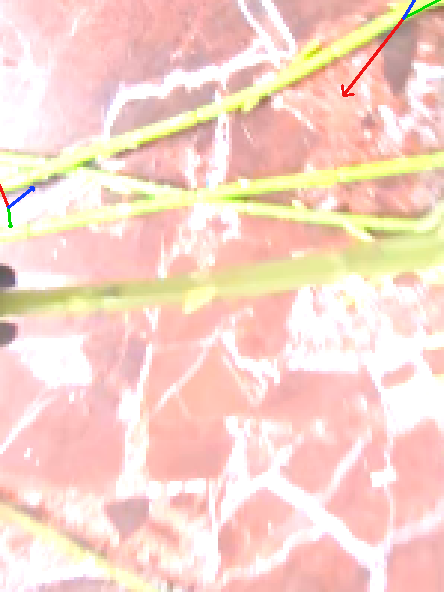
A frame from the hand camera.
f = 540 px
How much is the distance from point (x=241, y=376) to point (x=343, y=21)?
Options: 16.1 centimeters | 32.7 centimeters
16.1 centimeters
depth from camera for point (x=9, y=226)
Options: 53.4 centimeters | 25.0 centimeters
25.0 centimeters
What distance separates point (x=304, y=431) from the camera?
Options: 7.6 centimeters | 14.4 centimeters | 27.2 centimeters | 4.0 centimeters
27.2 centimeters
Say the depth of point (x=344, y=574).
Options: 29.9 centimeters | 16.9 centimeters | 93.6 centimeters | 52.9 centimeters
29.9 centimeters
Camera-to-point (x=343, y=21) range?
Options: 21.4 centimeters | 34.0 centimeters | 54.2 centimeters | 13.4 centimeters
21.4 centimeters
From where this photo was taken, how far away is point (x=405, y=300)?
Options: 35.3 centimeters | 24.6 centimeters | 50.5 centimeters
24.6 centimeters
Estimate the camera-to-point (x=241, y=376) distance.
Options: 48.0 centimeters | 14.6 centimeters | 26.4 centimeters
26.4 centimeters
